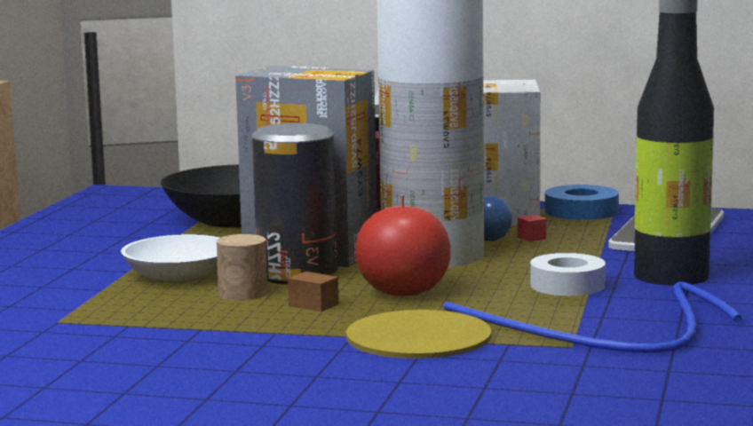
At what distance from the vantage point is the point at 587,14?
5.784 feet

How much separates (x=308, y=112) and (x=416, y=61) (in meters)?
0.100

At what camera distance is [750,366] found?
3.407 feet

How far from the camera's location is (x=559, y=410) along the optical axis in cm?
96.5

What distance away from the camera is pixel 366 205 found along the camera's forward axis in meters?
1.327

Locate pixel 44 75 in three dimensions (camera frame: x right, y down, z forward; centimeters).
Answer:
(-110.7, -45.8, 519.9)

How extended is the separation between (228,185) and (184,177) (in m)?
0.047

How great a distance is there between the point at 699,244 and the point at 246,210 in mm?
381

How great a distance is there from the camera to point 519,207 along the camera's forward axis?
1.433 meters

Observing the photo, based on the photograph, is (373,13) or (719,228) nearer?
(719,228)

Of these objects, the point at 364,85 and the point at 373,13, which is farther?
the point at 373,13

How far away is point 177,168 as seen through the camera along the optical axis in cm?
509.4

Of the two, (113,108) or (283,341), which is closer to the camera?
(283,341)

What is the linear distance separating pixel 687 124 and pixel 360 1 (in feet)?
2.283

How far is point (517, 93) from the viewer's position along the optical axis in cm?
140.9

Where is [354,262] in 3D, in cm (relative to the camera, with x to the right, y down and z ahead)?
(-1.8, 4.2, 131.4)

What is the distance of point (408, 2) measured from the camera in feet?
4.110

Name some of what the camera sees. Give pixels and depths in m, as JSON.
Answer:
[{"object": "block", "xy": [313, 291], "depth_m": 1.180}]
